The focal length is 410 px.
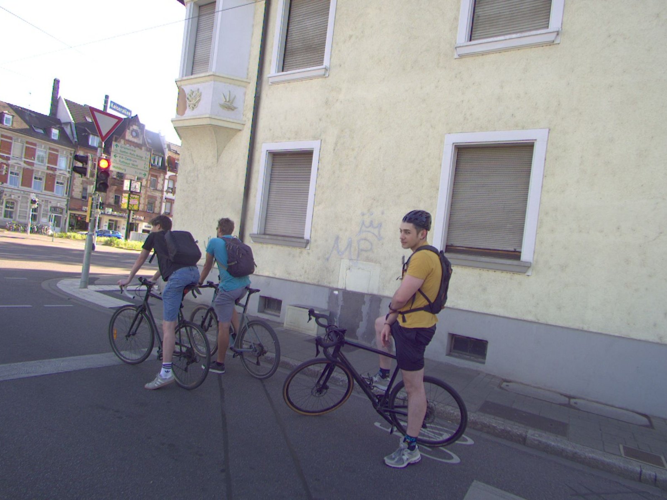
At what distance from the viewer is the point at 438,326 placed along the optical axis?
3.40 metres

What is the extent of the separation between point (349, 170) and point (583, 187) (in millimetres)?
3817

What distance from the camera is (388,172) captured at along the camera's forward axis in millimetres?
7353

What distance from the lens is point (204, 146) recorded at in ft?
32.0

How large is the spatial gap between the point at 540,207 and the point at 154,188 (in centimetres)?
6765

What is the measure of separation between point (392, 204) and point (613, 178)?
3.23m

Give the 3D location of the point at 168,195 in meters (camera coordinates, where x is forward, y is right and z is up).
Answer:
(67.45, -26.95, 8.51)

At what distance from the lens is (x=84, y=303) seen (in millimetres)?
8557

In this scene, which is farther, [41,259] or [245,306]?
[41,259]

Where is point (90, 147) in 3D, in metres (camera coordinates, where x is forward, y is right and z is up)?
(56.54, -33.23, 13.45)

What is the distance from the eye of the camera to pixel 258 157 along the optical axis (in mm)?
9004

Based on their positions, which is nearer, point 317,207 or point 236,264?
point 236,264

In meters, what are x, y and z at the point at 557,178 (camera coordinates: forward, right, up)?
(6.00, 3.25, 1.00)

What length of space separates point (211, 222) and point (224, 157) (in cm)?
146

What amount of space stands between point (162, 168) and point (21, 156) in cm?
1931

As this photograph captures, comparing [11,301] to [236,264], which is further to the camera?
[11,301]

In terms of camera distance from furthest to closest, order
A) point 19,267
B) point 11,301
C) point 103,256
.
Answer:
point 103,256, point 19,267, point 11,301

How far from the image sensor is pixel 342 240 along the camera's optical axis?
7.77m

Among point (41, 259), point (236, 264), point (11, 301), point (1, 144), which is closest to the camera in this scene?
point (236, 264)

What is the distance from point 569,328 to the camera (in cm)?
573

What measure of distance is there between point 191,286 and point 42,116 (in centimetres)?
6562

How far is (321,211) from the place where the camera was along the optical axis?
8065 millimetres

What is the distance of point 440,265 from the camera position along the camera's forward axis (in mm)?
3207
